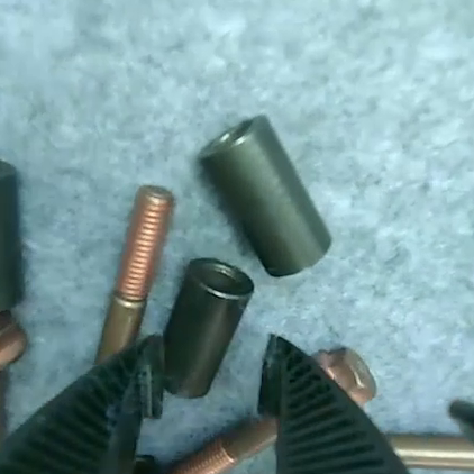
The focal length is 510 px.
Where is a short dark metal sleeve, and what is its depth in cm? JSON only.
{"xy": [207, 326], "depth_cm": 12.5}
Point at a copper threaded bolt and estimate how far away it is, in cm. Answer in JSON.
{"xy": [131, 270], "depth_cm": 12.7}
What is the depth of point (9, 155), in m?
0.122
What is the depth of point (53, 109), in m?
0.117
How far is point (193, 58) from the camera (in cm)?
11.2
